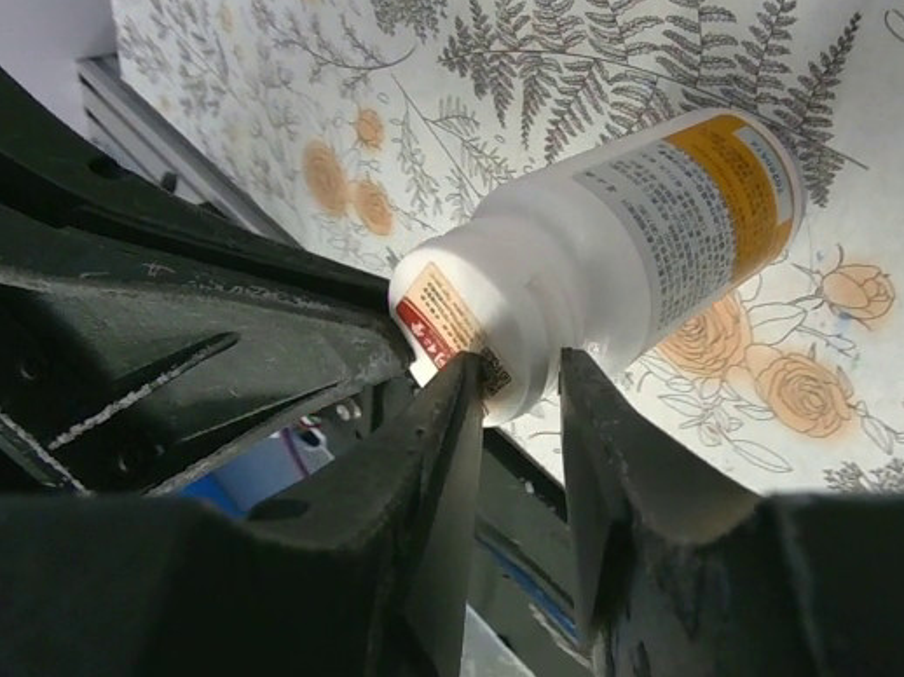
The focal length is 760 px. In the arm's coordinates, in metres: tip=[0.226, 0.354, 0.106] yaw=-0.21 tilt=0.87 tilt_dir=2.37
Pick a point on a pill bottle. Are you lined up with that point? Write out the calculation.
Pill bottle: pixel (611, 241)
Going straight down, the gripper lands at: (519, 361)
Error right in the picture ≈ 0.003 m
Error up in the picture ≈ 0.019 m
Picture right, in the arm's axes = (cos(yaw), sin(yaw)) = (cos(-0.21), sin(-0.21)) = (0.978, -0.208)
Picture up, in the arm's axes = (-sin(yaw), cos(yaw)) = (0.208, 0.978)
Move = error right × picture right + error up × picture up = 0.003 × (0.978, -0.208) + 0.019 × (0.208, 0.978) = (0.007, 0.018) m
Goal = tip + move = (0.226, 0.354) + (0.007, 0.018) = (0.233, 0.372) m
Distance to move = √(0.007² + 0.018²) = 0.019 m
Lined up (within 0.02 m)? 0.019 < 0.02, so yes
